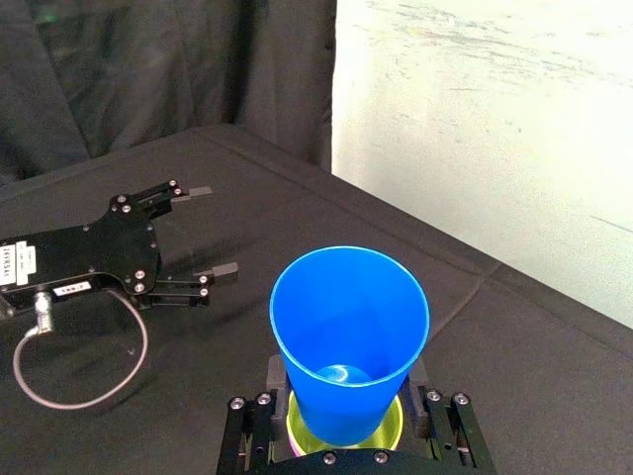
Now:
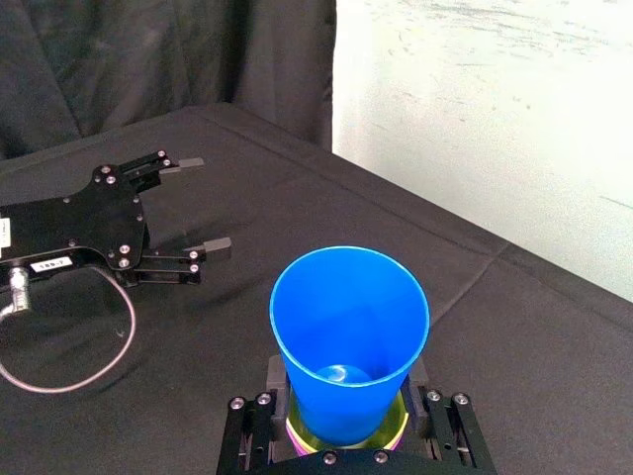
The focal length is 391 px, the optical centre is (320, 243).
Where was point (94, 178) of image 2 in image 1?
[111, 207]
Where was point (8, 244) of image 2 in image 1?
[33, 271]
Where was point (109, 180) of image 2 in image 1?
[124, 209]
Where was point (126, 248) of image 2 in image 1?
[141, 274]
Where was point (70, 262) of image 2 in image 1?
[89, 287]
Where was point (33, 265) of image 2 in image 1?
[55, 290]
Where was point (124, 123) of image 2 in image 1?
[131, 144]
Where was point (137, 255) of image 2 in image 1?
[152, 280]
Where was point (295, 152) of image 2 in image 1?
[296, 174]
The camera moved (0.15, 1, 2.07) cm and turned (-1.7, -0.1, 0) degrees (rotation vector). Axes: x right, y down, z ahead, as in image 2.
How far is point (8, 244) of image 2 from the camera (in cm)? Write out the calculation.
Match in image 1: (33, 271)
Lens distortion: small
Corrected for the turn = (33, 271) rotated by (1.7, 0.1, 0) degrees = (35, 259)
Parallax in x = 35 - 8 = 27 px
Pixels from centre = 35 - 320 = -285 px
Depth = (focal length * move right - pixels from centre * move ahead) / parallax = (391 * 0.15 - (-285) * 2.07) / 27 = (58.65 - (-589.95)) / 27 = 648.6 / 27 = 24.0 cm
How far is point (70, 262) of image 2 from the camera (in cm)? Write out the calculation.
Match in image 1: (89, 287)
Lens distortion: small
Corrected for the turn = (89, 287) rotated by (1.7, 0.1, 0) degrees = (91, 275)
Parallax in x = 91 - 70 = 21 px
Pixels from centre = 91 - 320 = -229 px
Depth = (focal length * move right - pixels from centre * move ahead) / parallax = (391 * 0.15 - (-229) * 2.07) / 21 = (58.65 - (-474.03)) / 21 = 532.68 / 21 = 25.4 cm
